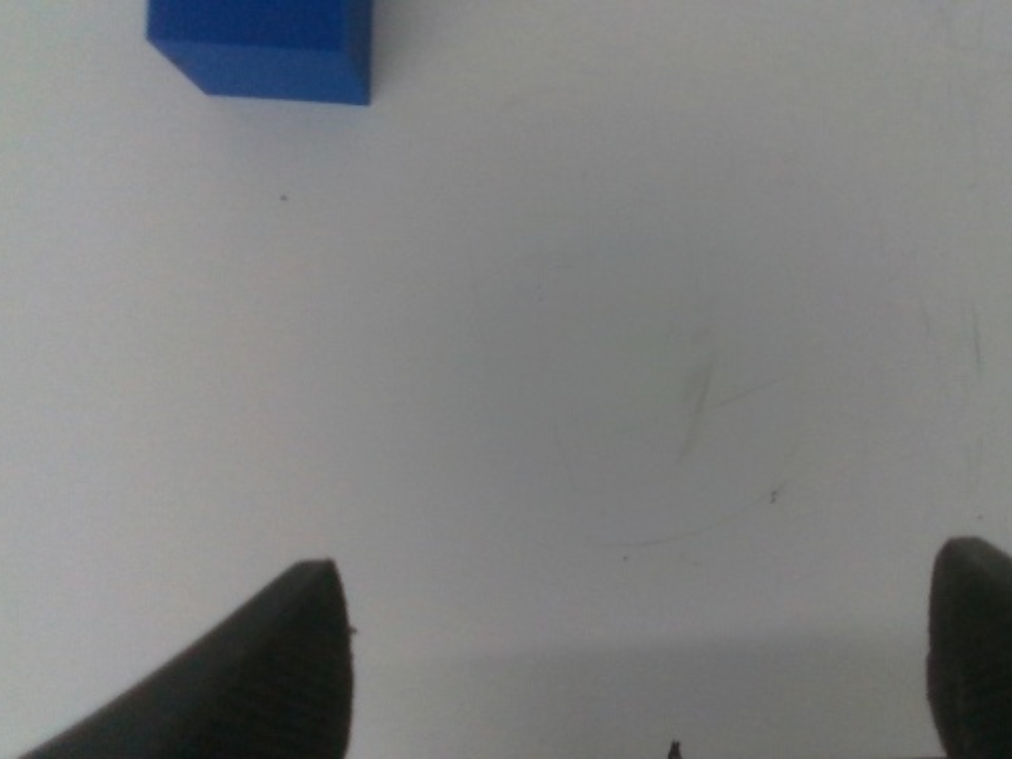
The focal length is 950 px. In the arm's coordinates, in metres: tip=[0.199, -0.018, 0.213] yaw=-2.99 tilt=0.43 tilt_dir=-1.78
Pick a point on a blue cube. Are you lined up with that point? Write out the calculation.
Blue cube: at (258, 49)
Where the gripper would land: (543, 505)
Gap right in the image ≈ -0.073 m
Gap up in the image ≈ 0.124 m
Image right, in the arm's axes = (cos(yaw), sin(yaw)) = (cos(-2.99), sin(-2.99)) = (-0.989, -0.151)
Image up, in the arm's axes = (-sin(yaw), cos(yaw)) = (0.151, -0.989)
Move = gap right · image right + gap up · image up = -0.073 · (-0.989, -0.151) + 0.124 · (0.151, -0.989) = (0.091, -0.112) m
Goal = tip + move = (0.199, -0.018) + (0.091, -0.112) = (0.290, -0.130) m
Length of the move = √(0.091² + (-0.112)²) = 0.144 m
Lined up (within 0.02 m)? 0.144 ≥ 0.02, so no
